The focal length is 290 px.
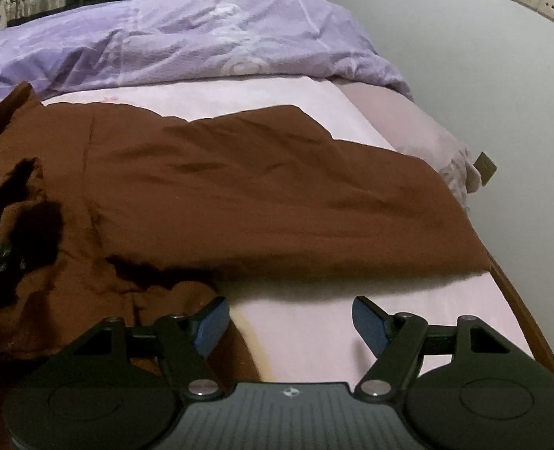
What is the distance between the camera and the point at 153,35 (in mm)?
374

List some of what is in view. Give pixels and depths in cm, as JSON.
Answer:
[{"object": "shirt", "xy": [249, 197], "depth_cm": 20.4}, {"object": "lilac duvet", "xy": [189, 39], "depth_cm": 38.6}]

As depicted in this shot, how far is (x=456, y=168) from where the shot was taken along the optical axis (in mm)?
420

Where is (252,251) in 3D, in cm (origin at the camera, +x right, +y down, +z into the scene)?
(-1.4, 1.5, 16.8)

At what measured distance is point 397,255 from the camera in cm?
19.6

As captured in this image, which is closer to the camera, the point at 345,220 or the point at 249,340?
the point at 249,340

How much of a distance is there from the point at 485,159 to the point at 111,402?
109.3 cm

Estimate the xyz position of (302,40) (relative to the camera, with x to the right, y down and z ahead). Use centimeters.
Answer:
(4.6, -36.5, 50.1)

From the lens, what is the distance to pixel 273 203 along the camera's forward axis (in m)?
0.206

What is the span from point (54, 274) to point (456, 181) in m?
0.534

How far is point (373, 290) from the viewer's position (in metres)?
0.200

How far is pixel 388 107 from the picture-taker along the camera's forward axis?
1.469 ft

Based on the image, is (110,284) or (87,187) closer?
(110,284)

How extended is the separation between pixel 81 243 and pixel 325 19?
72.7 cm

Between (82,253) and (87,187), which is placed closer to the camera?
(82,253)

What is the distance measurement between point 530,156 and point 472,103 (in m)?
0.284

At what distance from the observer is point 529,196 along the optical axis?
2.201ft

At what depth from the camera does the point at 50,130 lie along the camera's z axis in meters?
0.243
